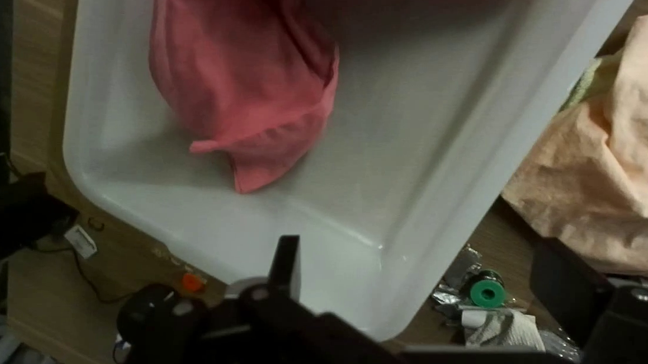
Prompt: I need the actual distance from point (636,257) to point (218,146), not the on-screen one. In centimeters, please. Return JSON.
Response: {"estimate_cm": 51.4}

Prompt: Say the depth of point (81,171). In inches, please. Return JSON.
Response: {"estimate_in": 12.6}

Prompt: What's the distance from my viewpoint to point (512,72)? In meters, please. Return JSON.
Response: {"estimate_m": 0.276}

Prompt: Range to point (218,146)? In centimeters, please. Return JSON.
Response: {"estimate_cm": 30.7}

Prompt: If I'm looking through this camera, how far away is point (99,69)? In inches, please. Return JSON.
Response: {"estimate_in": 11.5}

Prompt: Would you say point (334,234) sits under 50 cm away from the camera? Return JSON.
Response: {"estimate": true}

